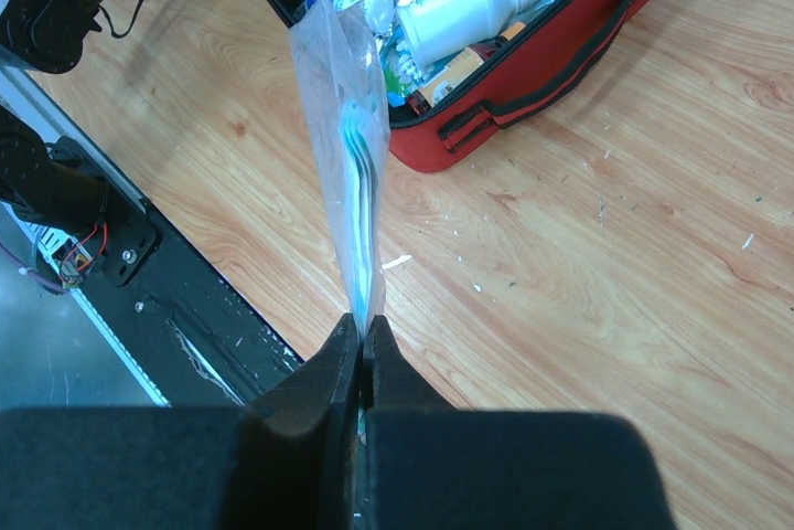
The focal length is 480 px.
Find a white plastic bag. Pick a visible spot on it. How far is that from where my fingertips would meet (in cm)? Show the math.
Where the fingertips would meet: pixel (365, 324), depth: about 14.9 cm
White plastic bag: pixel (339, 71), depth: about 13.1 cm
Forward = object depth - fingertip depth = 13.1 - 14.9 = -1.8 cm
Right of the fingertips: about -0.7 cm
Down from the fingertips: about -7.2 cm
Straight-line distance = sqrt(forward^2 + right^2 + down^2) = sqrt((-1.8)^2 + (-0.7)^2 + (-7.2)^2) = 7.5 cm
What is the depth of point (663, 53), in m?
0.34
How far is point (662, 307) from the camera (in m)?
0.32
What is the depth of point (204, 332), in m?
0.43
